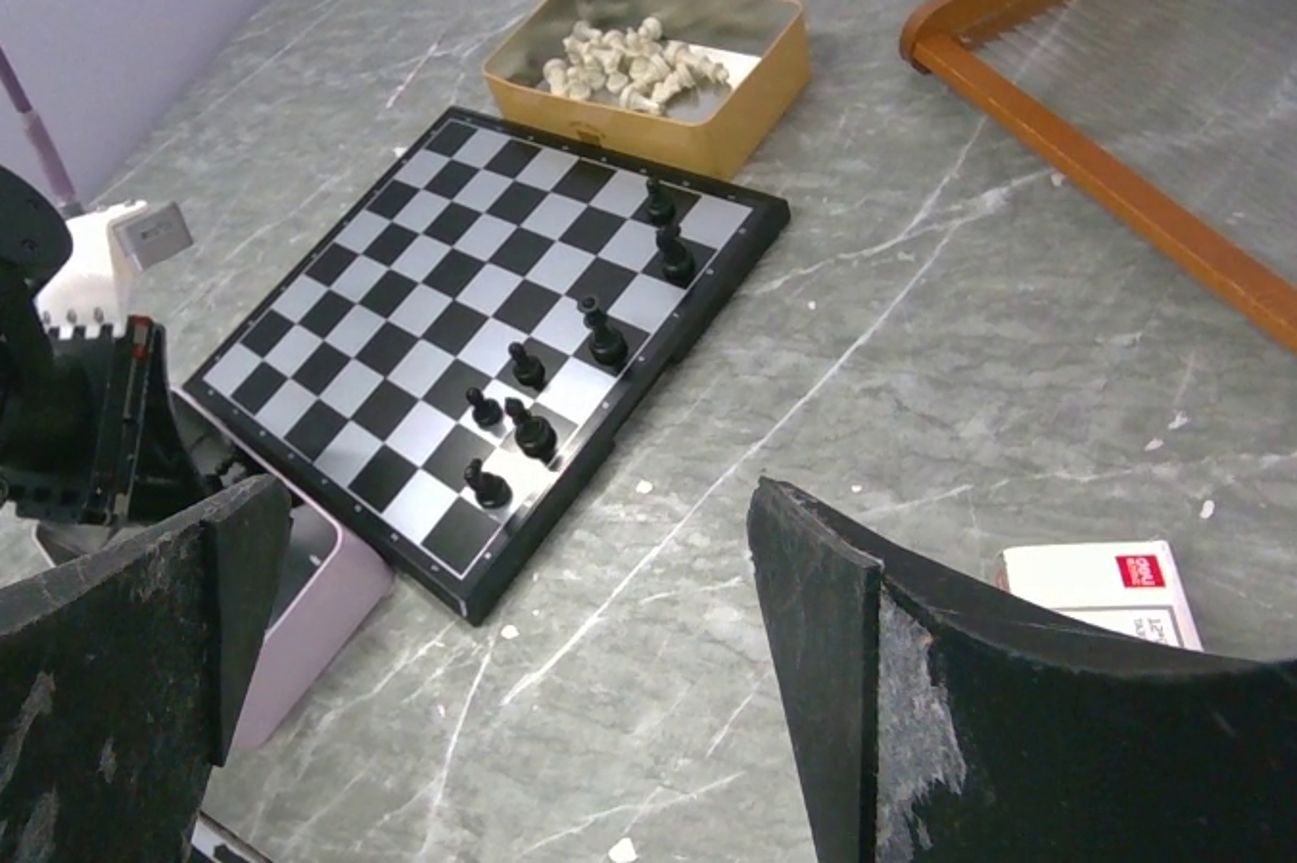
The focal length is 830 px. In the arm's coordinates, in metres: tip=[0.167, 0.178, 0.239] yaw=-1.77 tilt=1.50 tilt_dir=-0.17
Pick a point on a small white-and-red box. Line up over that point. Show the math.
Small white-and-red box: at (1102, 585)
Going straight down, the gripper lands at: (732, 770)
Error right in the picture ≈ 0.140 m
Error up in the picture ≈ 0.045 m
Picture right, in the arm's axes = (cos(yaw), sin(yaw)) = (cos(-1.77), sin(-1.77)) = (-0.198, -0.980)
Picture up, in the arm's axes = (-sin(yaw), cos(yaw)) = (0.980, -0.198)
Move = error right × picture right + error up × picture up = 0.140 × (-0.198, -0.980) + 0.045 × (0.980, -0.198) = (0.016, -0.146) m
Target = tip + move = (0.167, 0.178) + (0.016, -0.146) = (0.183, 0.032) m
Distance to move = √(0.016² + (-0.146)²) = 0.147 m
Lined up before the move (within 0.02 m)? 0.147 ≥ 0.02, so no
